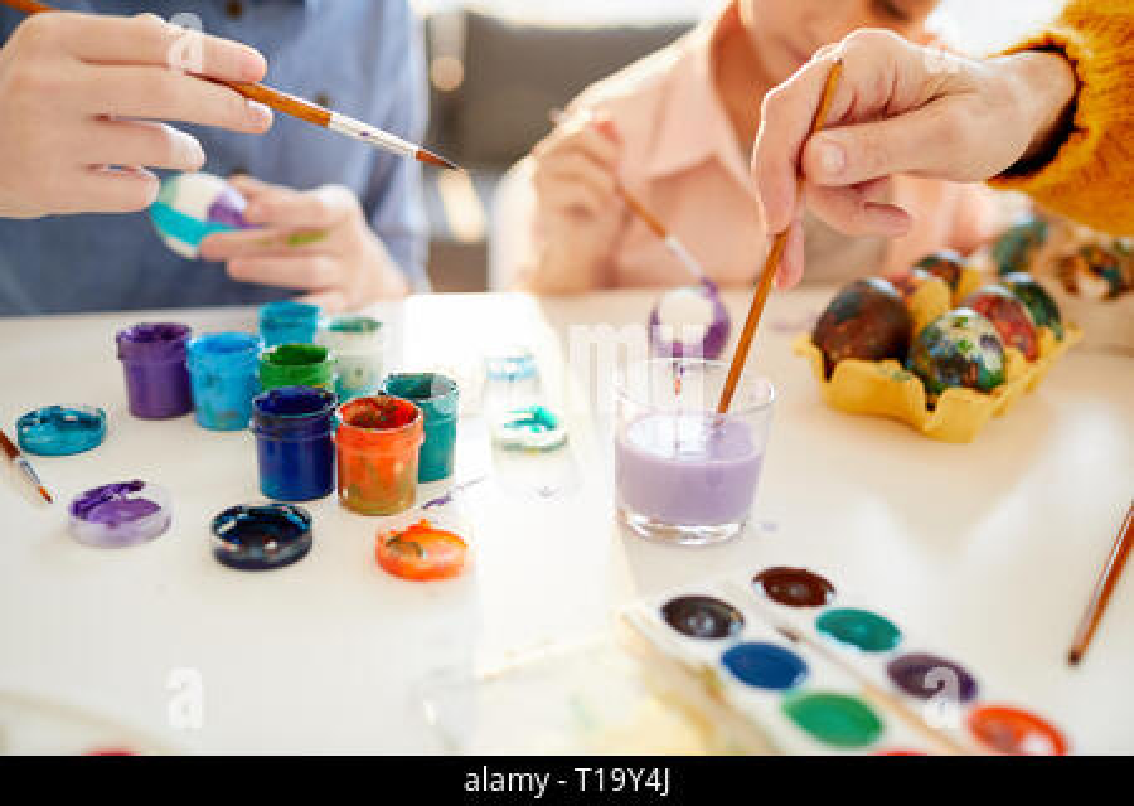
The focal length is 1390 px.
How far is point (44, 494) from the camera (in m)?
0.504
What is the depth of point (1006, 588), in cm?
47.8
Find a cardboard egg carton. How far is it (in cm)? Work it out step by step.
Position in the image: (910, 389)
Edges: (820, 386), (1082, 336)
Size in pixels = sqrt((1082 - 820)^2 + (386 - 336)^2) = 267 px
Actual size: about 11.4 cm
Depth = focal length * actual size / size in pixels = 1390 * 11.4 / 267 = 59.3 cm
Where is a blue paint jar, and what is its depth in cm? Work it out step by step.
Position in the image: (296, 442)
Edges: (293, 386), (298, 499)
Size in pixels = sqrt((298 - 293)^2 + (499 - 386)^2) = 113 px
Actual size: about 4.2 cm
Depth = focal length * actual size / size in pixels = 1390 * 4.2 / 113 = 51.7 cm
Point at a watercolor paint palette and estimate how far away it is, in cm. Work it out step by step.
Position in the image: (825, 668)
Edges: (623, 613), (1067, 744)
Size in pixels = sqrt((1067 - 623)^2 + (744 - 613)^2) = 463 px
Actual size: about 14.1 cm
Depth = focal length * actual size / size in pixels = 1390 * 14.1 / 463 = 42.3 cm
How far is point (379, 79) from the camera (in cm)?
82.3
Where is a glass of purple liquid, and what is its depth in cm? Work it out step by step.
Position in the image: (689, 449)
Edges: (684, 542), (694, 358)
Size in pixels = sqrt((694 - 684)^2 + (542 - 358)^2) = 184 px
Actual size: about 6.6 cm
Depth = focal length * actual size / size in pixels = 1390 * 6.6 / 184 = 49.9 cm
